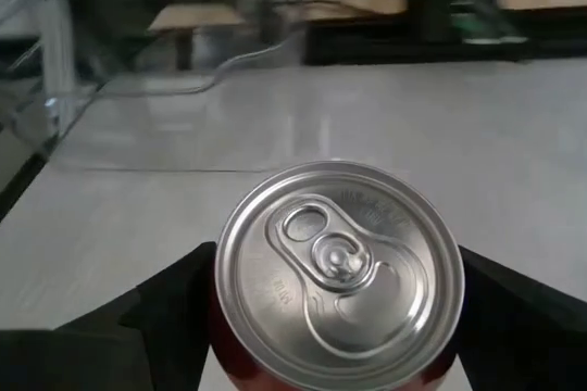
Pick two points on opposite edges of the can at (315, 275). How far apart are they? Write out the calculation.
Real size ≈ 5.7 cm
Edges: (214, 274), (464, 278)
Size in pixels = √((464 − 214)² + (278 − 274)²) = 250 px
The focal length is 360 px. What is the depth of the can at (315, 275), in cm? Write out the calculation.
Distance from the camera = focal length × real size / size in pixels = 360 × 5.7 / 250 = 8.2 cm
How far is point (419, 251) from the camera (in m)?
0.084
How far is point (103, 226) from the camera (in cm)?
27.7
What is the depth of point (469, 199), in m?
0.256
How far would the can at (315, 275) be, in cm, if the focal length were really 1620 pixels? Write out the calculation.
Distance from the camera = focal length × real size / size in pixels = 1620 × 5.7 / 250 = 36.9 cm
